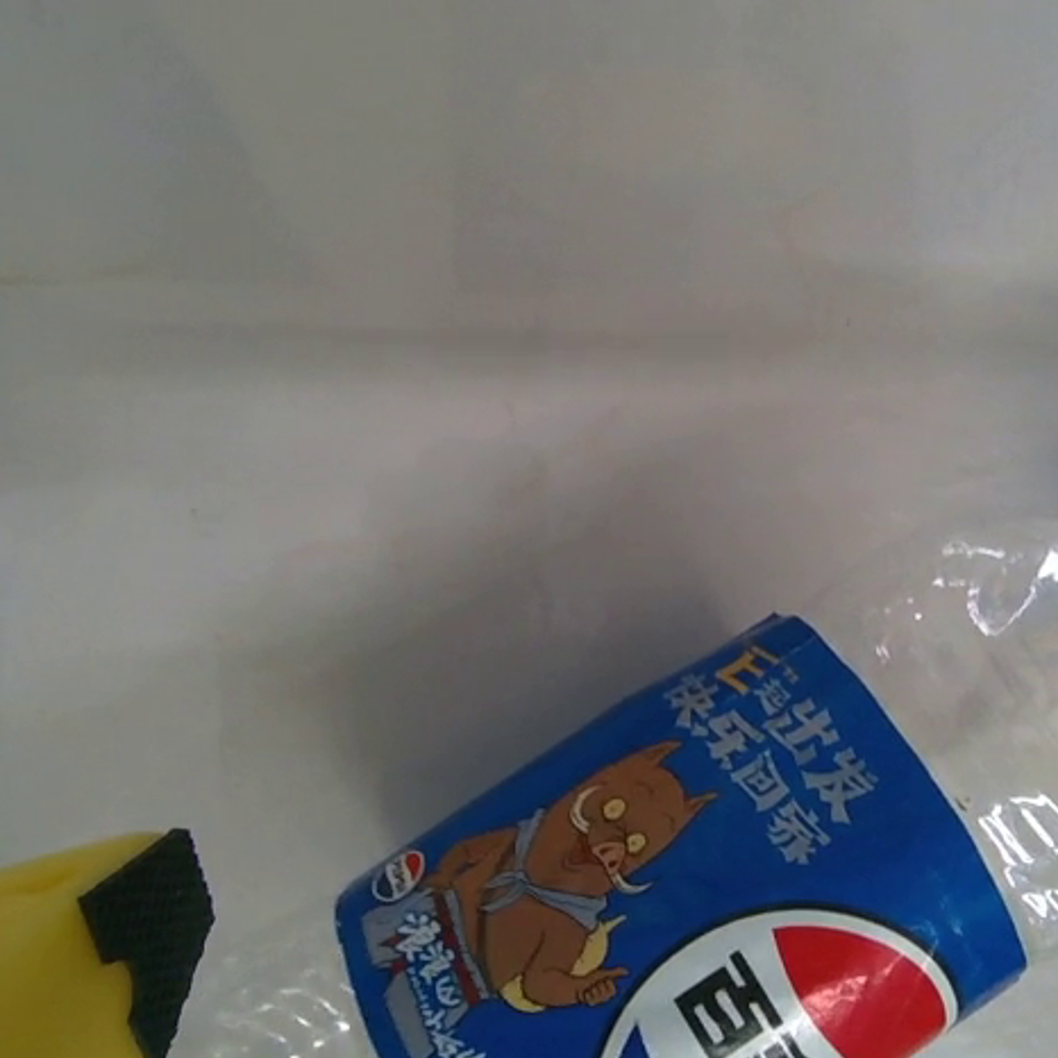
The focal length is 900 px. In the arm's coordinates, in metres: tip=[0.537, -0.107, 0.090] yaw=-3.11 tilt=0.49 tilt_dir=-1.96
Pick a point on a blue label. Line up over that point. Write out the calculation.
Blue label: pixel (729, 891)
Going straight down, the gripper lands at: (601, 812)
Gap right in the image ≈ 0.015 m
Gap up in the image ≈ -0.008 m
Image right, in the arm's axes = (cos(yaw), sin(yaw)) = (cos(-3.11), sin(-3.11)) = (-1.000, -0.032)
Image up, in the arm's axes = (-sin(yaw), cos(yaw)) = (0.032, -1.000)
Move = gap right · image right + gap up · image up = 0.015 · (-1.000, -0.032) + (-0.008) · (0.032, -1.000) = (-0.015, 0.008) m
New position = tip + move = (0.537, -0.107) + (-0.015, 0.008) = (0.522, -0.099) m
Distance to move = √((-0.015)² + 0.008²) = 0.017 m
Lined up to begin with (within 0.02 m)? 0.017 < 0.02, so yes
